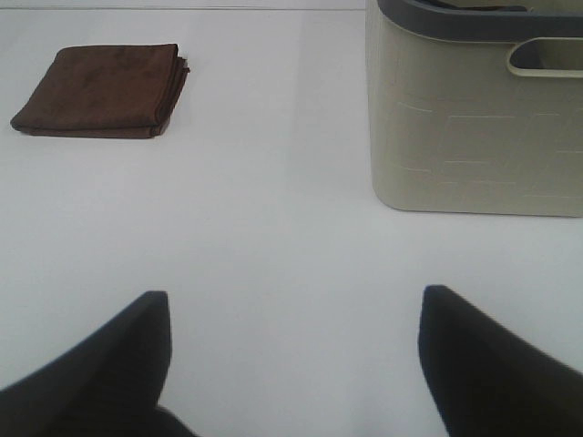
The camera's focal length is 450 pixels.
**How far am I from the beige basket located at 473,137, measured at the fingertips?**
~28.1 cm

